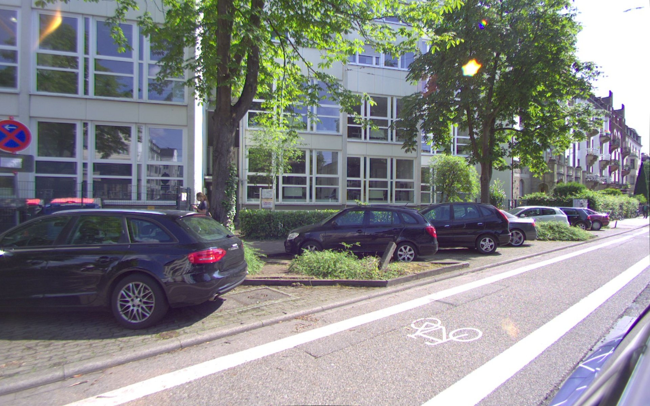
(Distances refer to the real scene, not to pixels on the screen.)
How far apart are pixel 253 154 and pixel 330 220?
685 cm

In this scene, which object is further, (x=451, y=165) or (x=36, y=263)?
(x=451, y=165)

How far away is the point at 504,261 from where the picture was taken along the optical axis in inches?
350

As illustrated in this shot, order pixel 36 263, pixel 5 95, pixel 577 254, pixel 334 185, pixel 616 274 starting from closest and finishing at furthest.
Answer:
pixel 36 263
pixel 616 274
pixel 577 254
pixel 5 95
pixel 334 185

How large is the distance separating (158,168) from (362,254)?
870 cm

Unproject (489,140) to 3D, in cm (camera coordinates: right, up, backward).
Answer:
(778, 261, -1554)

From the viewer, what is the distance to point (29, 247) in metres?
4.27

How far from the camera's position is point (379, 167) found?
25351 millimetres

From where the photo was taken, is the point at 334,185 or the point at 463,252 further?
the point at 334,185

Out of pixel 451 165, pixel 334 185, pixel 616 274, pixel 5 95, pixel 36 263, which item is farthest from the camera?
pixel 451 165

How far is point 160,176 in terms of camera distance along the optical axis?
42.0 ft

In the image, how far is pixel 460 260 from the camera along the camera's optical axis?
909cm

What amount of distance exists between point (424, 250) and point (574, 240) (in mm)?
9603

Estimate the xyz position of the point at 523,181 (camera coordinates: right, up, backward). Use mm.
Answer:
(19740, 1683, -32651)

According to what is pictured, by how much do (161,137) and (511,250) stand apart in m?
16.0

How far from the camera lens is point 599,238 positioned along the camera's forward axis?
51.0 feet

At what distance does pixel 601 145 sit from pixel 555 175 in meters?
21.7

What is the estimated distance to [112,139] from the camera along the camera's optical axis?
53.8ft

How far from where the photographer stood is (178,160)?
1396 centimetres

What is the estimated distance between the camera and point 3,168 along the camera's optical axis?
44.0 feet

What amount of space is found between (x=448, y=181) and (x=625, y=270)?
1745 centimetres

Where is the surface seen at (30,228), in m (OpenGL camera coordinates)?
(-3.83, -0.38, -4.43)

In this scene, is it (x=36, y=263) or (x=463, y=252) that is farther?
(x=463, y=252)
